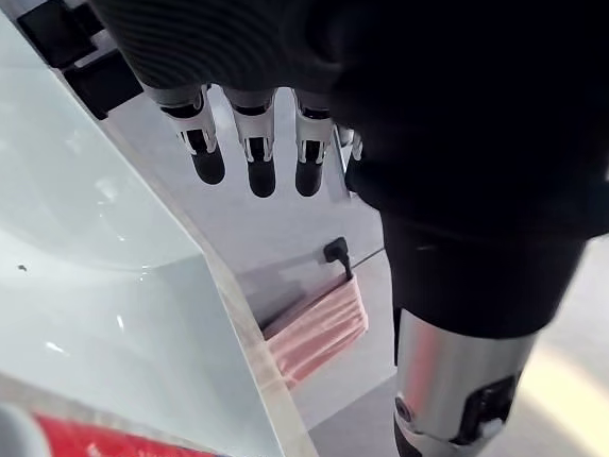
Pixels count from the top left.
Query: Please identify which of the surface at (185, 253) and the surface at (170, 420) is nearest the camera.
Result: The surface at (170, 420).
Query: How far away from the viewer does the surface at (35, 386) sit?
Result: 19.9 cm.
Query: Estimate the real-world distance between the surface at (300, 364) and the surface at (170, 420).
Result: 64.4 cm.
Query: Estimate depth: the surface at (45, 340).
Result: 23.7 cm.
